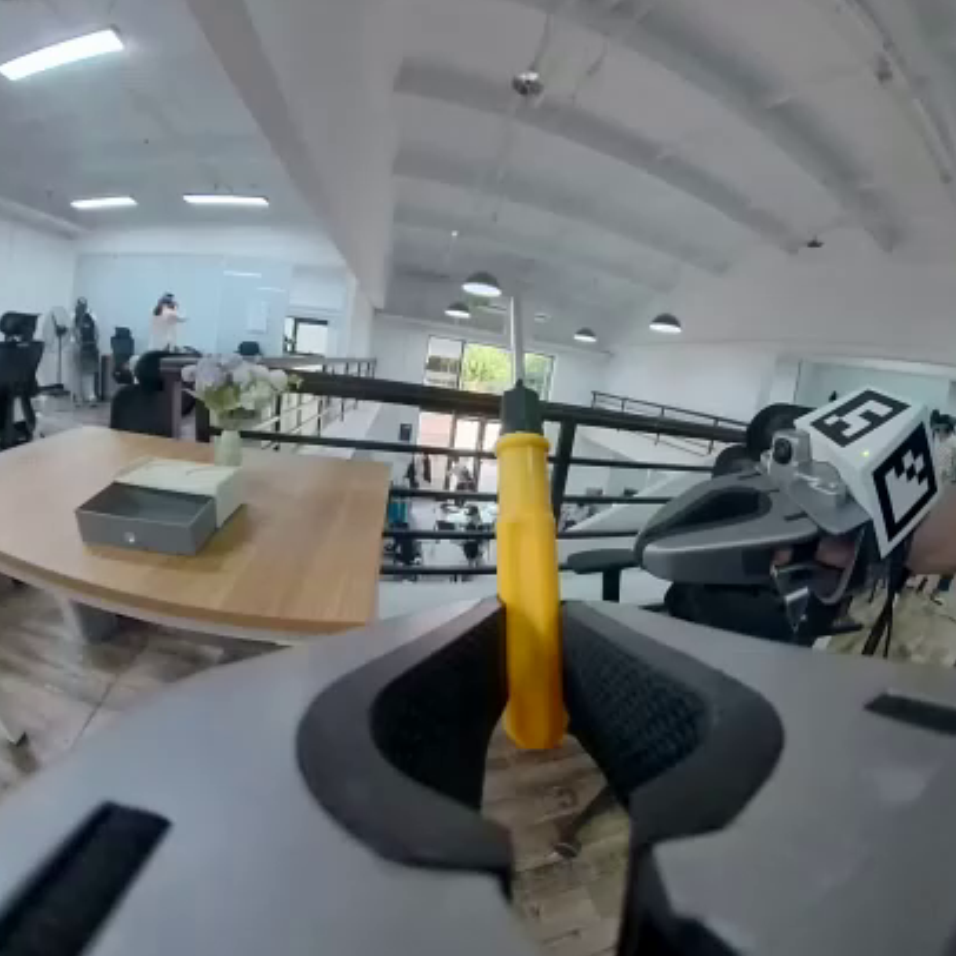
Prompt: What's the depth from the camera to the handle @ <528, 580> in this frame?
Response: Measured from the camera, the handle @ <528, 580> is 11 cm away.

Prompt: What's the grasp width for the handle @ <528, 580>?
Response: The breadth of the handle @ <528, 580> is about 2 cm.

